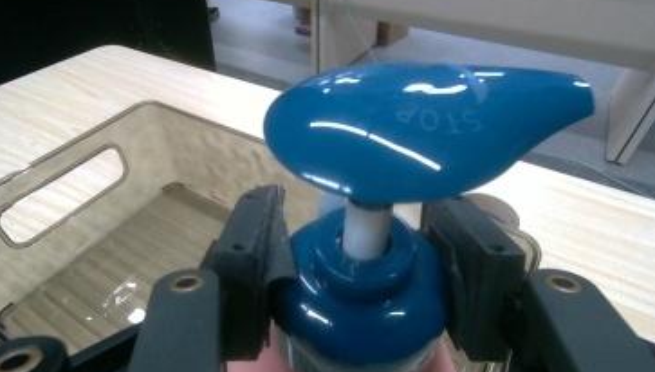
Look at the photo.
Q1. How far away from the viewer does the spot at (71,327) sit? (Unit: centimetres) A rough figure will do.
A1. Approximately 22 centimetres

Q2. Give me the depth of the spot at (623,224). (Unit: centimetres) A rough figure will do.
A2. Approximately 30 centimetres

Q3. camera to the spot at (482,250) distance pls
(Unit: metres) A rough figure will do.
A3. Approximately 0.07 metres

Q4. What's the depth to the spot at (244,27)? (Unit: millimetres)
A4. Approximately 2331 millimetres

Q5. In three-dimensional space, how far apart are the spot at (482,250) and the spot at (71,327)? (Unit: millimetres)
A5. Approximately 245 millimetres

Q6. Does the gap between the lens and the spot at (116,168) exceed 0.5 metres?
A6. Nope

